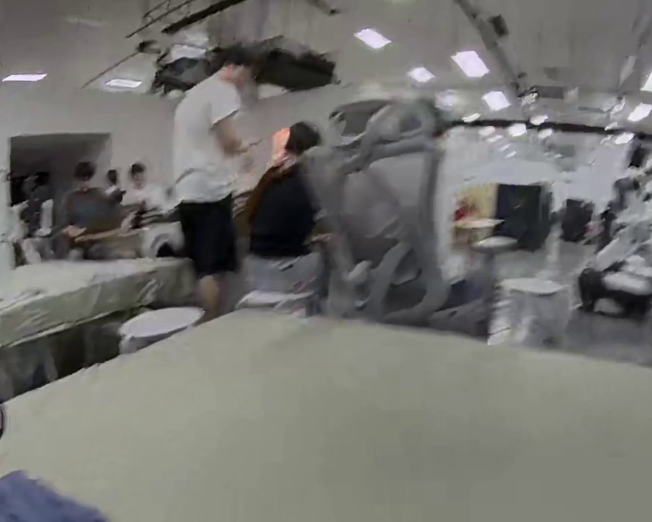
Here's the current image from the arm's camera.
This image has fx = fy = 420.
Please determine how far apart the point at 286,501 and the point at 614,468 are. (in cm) 46.3
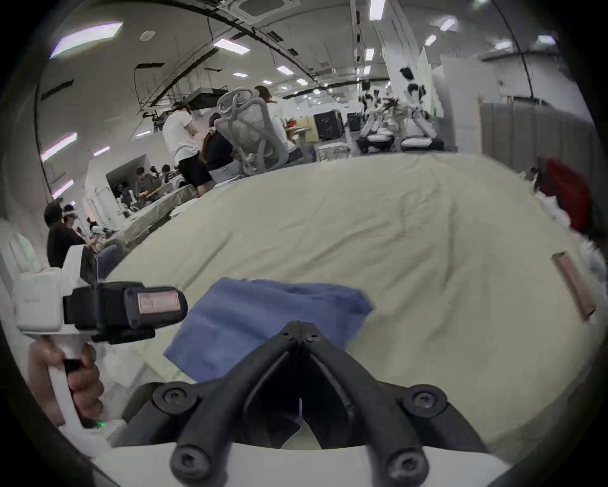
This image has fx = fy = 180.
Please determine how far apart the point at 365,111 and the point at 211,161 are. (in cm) 300.2
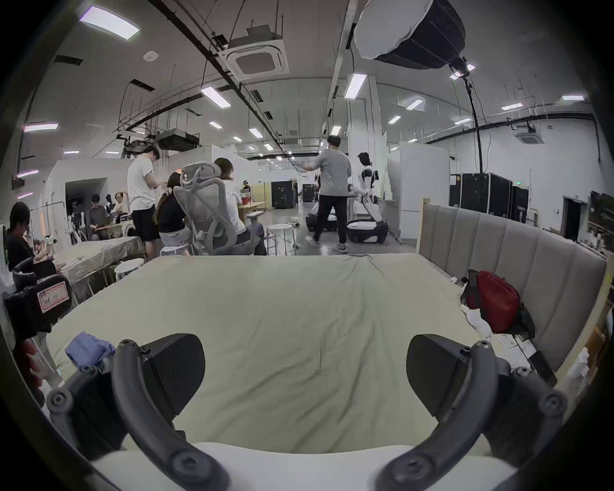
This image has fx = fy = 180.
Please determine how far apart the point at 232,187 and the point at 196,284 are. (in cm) 90.8
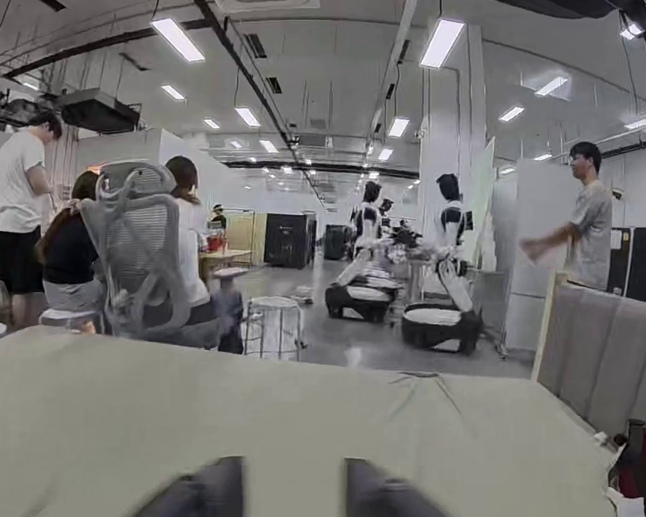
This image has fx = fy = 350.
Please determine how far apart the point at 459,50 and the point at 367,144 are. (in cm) 289.7
